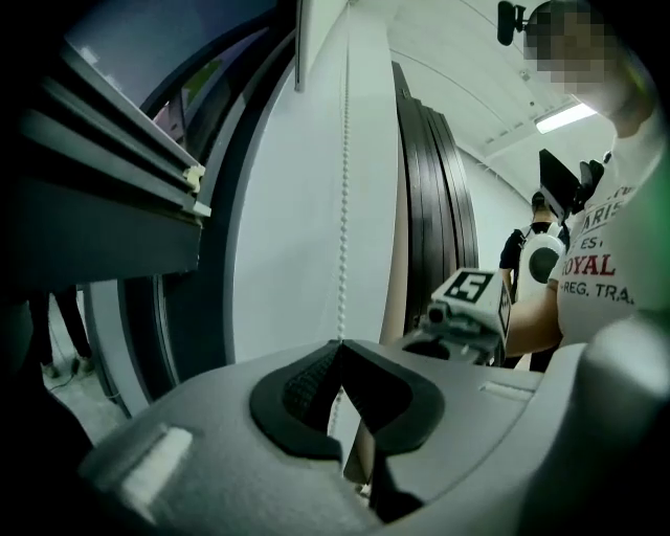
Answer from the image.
[request] So how far away from us is the spot at pixel (329, 302) in this picture?
[reply] 9.4 inches
[request] So how far away from us is the spot at pixel (355, 316) in this picture?
[reply] 9.6 inches
[request] So how far away from us is the spot at pixel (394, 263) in this picture?
[reply] 12.4 inches
